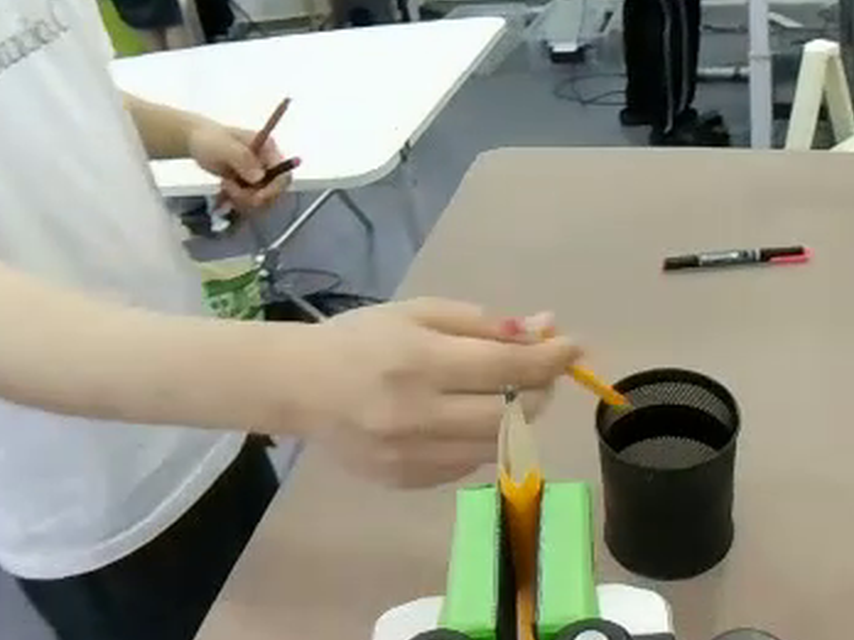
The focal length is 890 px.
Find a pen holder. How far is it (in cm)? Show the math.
Position in the image: (649, 533)
Edge pixels: (668, 369), (668, 579)
Size in pixels = 579 - 369 = 210 px
Physical size: about 12.8 cm
Depth = focal length * physical size / size in pixels = 890 * 12.8 / 210 = 54.2 cm
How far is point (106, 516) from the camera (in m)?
0.625
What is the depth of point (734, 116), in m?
3.128
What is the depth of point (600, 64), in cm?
371.6
